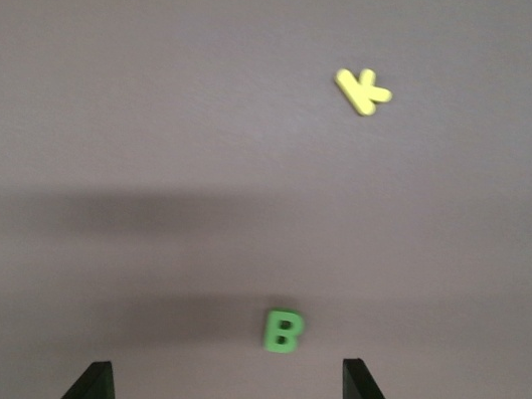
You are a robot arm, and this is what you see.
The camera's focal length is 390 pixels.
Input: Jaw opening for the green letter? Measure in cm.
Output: 2.5 centimeters
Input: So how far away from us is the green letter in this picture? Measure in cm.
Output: 28.0 centimeters
